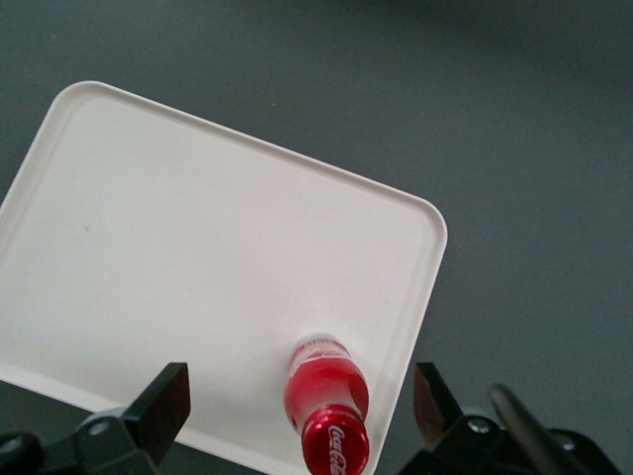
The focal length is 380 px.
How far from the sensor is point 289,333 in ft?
1.084

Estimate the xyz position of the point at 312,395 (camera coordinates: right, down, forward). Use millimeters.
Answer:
(-5, 84, 204)

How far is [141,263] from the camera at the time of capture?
0.330 meters

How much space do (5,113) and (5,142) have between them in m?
0.027

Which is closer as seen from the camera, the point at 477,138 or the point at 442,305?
the point at 442,305

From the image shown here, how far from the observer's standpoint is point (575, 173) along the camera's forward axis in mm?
373

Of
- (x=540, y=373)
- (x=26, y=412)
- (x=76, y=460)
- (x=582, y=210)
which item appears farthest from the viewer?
(x=582, y=210)

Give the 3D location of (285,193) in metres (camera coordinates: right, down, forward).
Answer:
(-0.033, -0.041, 0.348)

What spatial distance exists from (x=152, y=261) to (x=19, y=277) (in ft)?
0.366

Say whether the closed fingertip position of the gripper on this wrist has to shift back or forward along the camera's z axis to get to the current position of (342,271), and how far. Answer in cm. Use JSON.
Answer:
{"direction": "forward", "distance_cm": 18.7}

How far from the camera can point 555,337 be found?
0.348 m

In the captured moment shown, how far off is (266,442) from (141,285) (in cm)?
17.0

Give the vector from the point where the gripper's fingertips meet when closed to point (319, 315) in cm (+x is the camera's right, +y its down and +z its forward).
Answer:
(0.9, 1.4, 18.0)

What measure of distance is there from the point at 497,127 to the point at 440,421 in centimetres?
34.5

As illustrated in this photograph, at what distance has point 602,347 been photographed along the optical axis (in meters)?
0.350

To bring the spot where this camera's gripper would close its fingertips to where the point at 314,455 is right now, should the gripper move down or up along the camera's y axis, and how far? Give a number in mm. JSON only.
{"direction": "down", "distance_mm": 44}

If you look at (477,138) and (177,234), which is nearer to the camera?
(177,234)

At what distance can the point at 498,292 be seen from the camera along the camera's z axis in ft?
1.149

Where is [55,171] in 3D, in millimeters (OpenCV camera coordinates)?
(-236, -59, 336)

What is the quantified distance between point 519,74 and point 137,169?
384 millimetres

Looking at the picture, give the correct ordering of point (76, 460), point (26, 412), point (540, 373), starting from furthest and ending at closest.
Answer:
point (540, 373), point (26, 412), point (76, 460)

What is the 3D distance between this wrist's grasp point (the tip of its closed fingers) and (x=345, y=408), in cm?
4.6

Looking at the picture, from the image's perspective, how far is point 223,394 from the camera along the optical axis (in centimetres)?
31.9

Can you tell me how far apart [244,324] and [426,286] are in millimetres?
165

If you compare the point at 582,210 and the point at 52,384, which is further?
the point at 582,210

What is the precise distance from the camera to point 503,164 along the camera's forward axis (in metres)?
0.369

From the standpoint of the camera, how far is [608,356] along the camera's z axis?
0.349 metres
